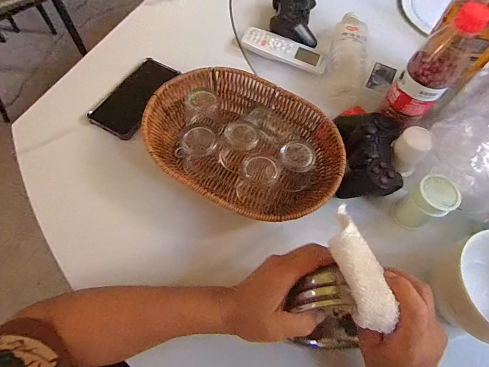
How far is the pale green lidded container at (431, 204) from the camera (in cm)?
39.8
